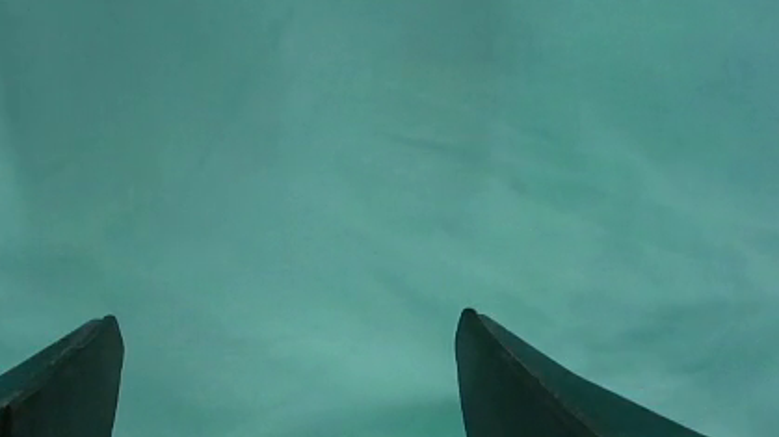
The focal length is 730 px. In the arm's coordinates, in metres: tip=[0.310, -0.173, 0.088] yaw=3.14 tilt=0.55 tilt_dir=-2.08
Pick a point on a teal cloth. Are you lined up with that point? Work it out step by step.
Teal cloth: at (279, 82)
Where the gripper would land: (221, 221)
Error right in the picture ≈ 0.018 m
Error up in the picture ≈ 0.039 m
Picture right, in the arm's axes = (cos(yaw), sin(yaw)) = (cos(3.14), sin(3.14)) = (-1.000, 0.002)
Picture up, in the arm's axes = (-sin(yaw), cos(yaw)) = (-0.002, -1.000)
Move = error right × picture right + error up × picture up = 0.018 × (-1.000, 0.002) + 0.039 × (-0.002, -1.000) = (-0.018, -0.039) m
Target = tip + move = (0.310, -0.173) + (-0.018, -0.039) = (0.292, -0.212) m
Distance to move = √((-0.018)² + (-0.039)²) = 0.043 m
Lined up (within 0.02 m)? 0.043 ≥ 0.02, so no
